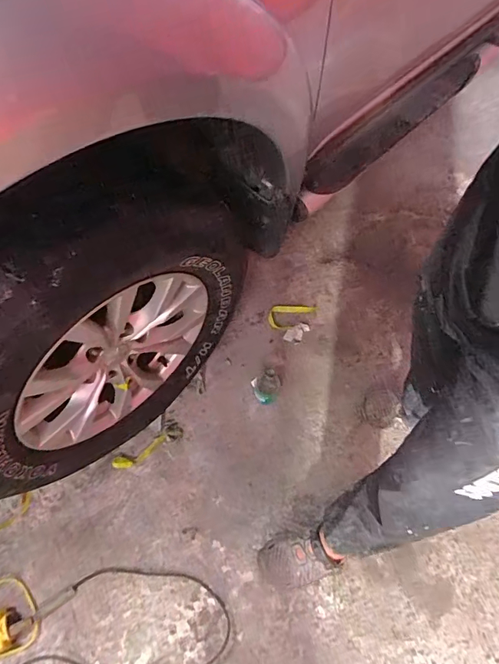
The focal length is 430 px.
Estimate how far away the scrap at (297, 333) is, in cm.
137.6
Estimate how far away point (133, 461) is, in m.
1.168
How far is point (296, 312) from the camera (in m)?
1.397
